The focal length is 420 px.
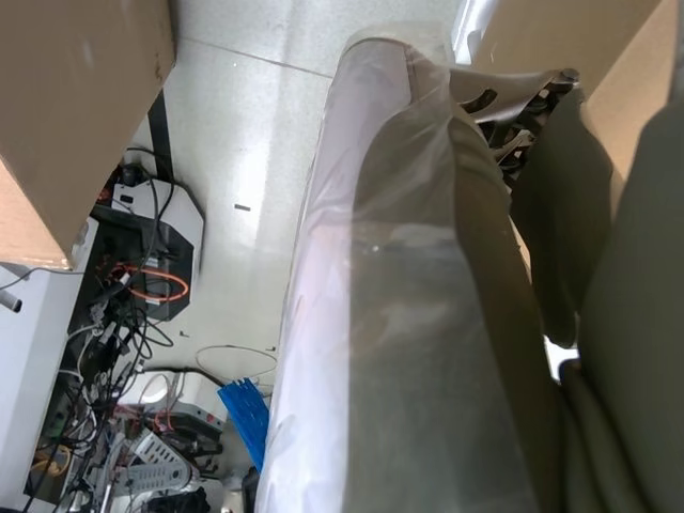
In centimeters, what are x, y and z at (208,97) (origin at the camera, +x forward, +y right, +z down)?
(80.4, -26.1, -30.4)

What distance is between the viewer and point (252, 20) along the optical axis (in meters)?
0.674

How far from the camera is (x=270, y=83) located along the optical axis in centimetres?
75.9

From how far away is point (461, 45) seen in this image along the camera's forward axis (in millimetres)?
627

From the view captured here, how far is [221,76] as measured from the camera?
30.07 inches

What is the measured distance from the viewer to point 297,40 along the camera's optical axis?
0.688 m

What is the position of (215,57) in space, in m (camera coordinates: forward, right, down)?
(0.733, -0.227, -0.349)

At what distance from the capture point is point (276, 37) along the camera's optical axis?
27.19 inches

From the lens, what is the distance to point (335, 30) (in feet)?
2.185

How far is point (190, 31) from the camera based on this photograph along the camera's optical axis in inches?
27.37

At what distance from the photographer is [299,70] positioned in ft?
2.390
